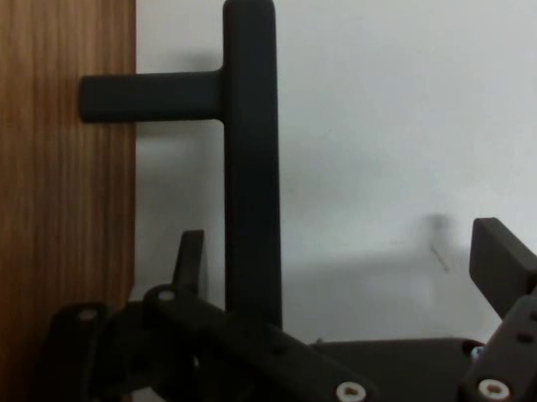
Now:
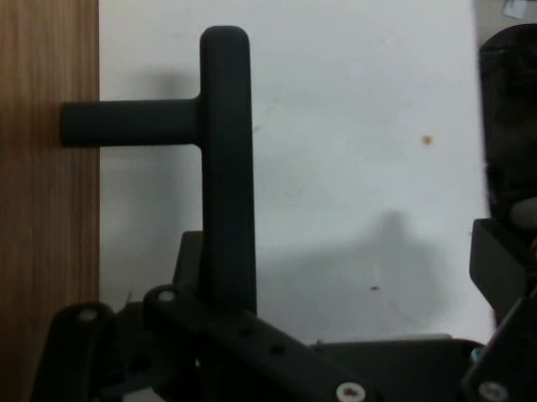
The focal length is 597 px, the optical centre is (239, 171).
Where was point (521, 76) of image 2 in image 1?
out of view
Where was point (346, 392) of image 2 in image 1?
on the gripper
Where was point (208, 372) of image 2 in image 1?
on the gripper
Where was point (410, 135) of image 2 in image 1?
out of view
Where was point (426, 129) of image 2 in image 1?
out of view
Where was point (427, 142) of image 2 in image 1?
out of view
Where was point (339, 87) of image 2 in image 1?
out of view
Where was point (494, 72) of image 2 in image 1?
out of view
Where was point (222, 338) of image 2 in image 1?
on the gripper
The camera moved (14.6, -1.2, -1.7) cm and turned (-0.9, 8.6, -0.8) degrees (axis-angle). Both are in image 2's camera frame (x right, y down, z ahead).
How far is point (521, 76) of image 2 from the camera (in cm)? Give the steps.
Match in image 1: out of view, so can't triangulate
Depth: about 63.3 cm
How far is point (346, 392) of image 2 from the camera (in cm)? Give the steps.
Match in image 1: it moves with the camera, so can't triangulate
Depth: about 9.7 cm
